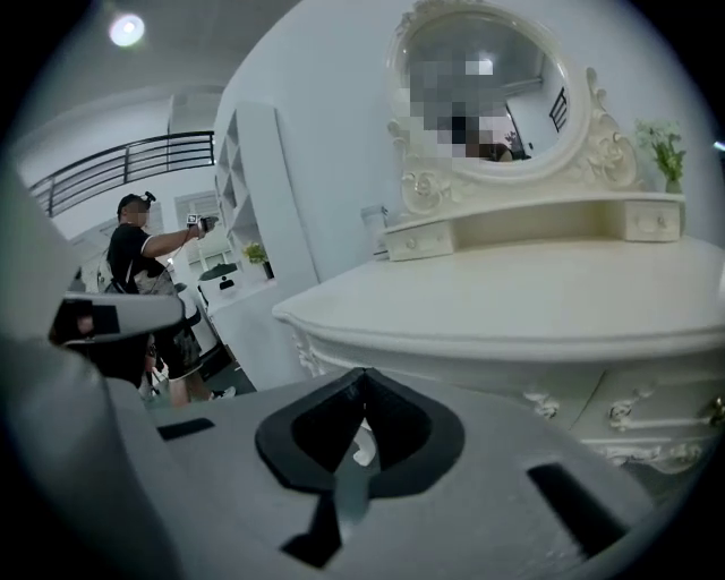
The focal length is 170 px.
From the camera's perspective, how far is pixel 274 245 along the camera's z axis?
0.817 metres

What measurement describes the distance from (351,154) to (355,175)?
84mm

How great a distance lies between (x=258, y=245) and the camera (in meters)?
0.956

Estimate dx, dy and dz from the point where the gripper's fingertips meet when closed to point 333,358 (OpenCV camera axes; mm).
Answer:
(-34, 49, 107)

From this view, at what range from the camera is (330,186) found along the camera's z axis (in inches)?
27.60

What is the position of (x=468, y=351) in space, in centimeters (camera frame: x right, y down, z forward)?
(6.9, 4.6, 9.9)

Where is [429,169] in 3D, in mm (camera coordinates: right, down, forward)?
(179, -310, 399)

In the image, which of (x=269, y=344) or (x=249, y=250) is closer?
(x=269, y=344)

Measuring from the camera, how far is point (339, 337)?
0.171 m

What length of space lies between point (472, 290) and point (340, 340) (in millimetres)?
153

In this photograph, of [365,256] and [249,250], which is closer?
[365,256]

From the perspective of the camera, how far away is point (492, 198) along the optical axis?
0.335 m

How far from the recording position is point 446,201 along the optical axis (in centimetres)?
40.9

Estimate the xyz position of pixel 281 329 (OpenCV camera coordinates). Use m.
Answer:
(-0.440, 0.247, 0.830)

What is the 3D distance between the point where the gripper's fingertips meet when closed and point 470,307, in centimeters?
11.2

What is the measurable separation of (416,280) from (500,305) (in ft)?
0.458

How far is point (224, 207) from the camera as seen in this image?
1124mm

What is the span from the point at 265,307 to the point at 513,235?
0.985 m

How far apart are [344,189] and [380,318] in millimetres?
655

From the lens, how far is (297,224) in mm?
920

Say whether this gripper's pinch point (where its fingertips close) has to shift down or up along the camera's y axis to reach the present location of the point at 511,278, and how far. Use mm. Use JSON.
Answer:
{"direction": "up", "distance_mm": 58}

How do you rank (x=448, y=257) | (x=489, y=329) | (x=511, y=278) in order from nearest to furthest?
(x=489, y=329) → (x=511, y=278) → (x=448, y=257)

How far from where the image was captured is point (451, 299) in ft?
0.538

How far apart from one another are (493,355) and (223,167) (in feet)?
6.203

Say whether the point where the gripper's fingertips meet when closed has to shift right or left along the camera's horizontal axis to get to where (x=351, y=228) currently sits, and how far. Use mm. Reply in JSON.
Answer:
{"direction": "left", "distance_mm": 49}

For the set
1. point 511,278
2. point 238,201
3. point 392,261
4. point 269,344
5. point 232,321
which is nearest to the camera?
point 511,278

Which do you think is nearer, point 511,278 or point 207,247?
point 511,278
